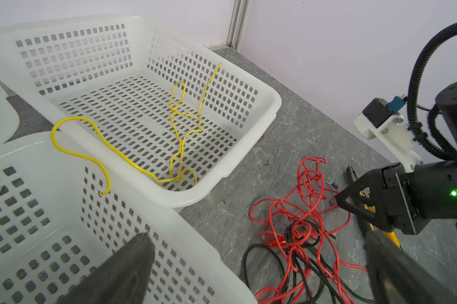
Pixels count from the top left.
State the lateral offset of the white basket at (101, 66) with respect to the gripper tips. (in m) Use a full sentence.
The left/right gap between the gripper fingers and the white basket at (101, 66) measures 0.278 meters to the left.
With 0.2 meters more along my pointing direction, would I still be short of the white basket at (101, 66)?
Yes.
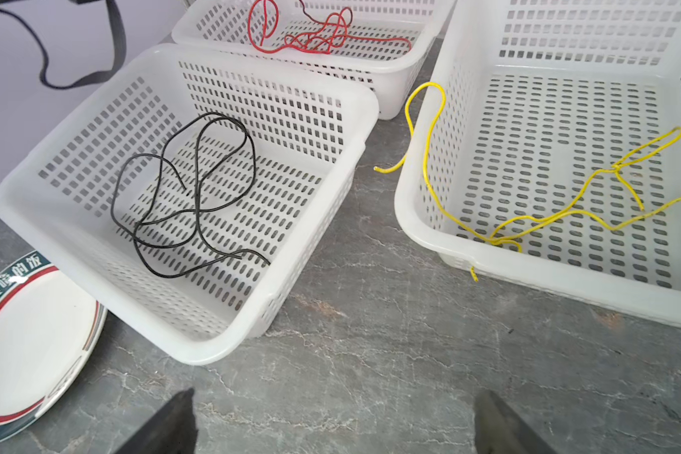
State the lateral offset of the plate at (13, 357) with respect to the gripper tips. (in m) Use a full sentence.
The left/right gap between the gripper fingers and the plate measures 0.345 meters to the left.
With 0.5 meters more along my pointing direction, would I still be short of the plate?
No.
